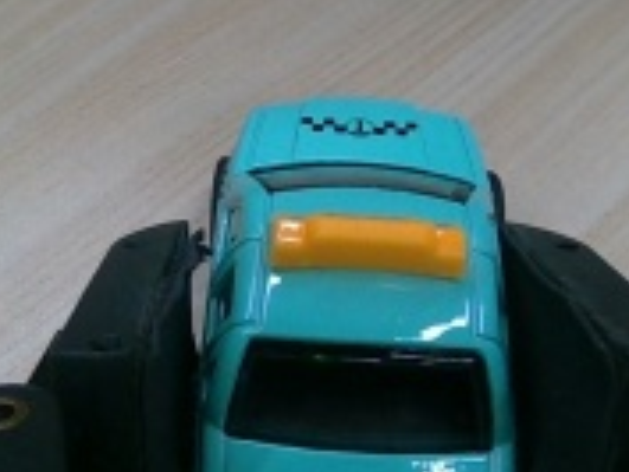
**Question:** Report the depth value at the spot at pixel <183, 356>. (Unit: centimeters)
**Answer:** About 8.3 centimeters

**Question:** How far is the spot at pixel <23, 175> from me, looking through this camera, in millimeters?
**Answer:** About 128 millimeters

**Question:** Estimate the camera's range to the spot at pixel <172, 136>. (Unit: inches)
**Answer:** About 5.2 inches

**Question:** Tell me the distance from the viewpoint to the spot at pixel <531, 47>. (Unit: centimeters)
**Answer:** About 14.7 centimeters

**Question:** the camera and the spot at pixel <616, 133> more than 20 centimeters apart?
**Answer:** No

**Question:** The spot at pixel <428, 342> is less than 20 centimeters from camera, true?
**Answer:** Yes

